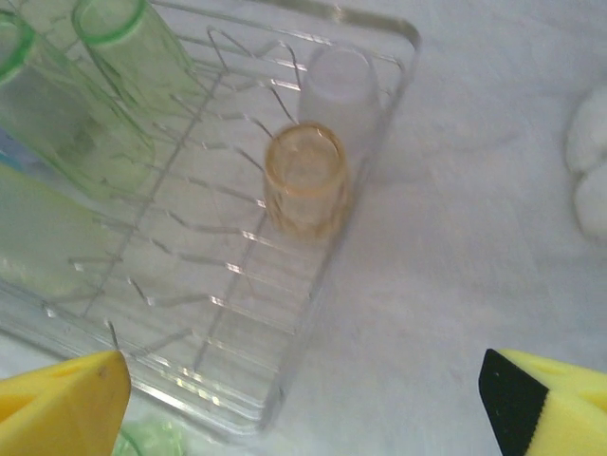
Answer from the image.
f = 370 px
measured depth of the orange cup at [304, 179]	25 cm.
the spot at pixel [192, 24] behind the spot at pixel [130, 57] (depth)	15 cm.
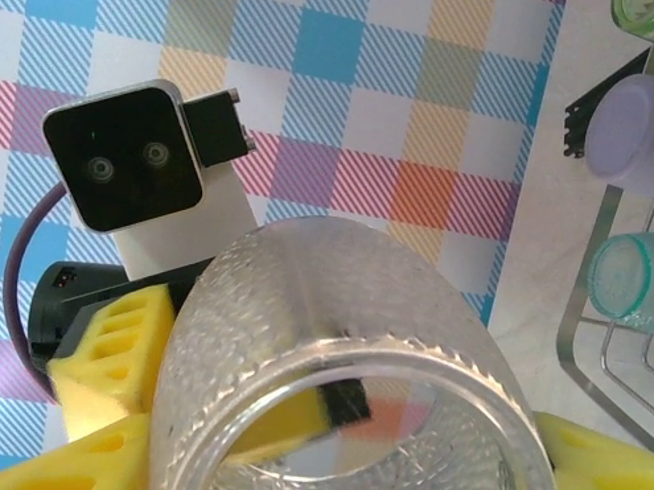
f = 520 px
measured depth of the lavender cup at [640, 131]	27 cm.
the spot at pixel [515, 115] behind the spot at pixel [216, 394] (depth)	69 cm.
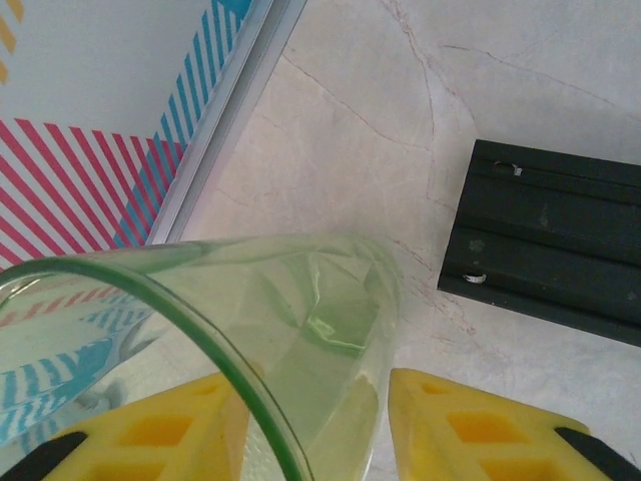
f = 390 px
measured depth of the spot at pixel [497, 281]	15 cm.
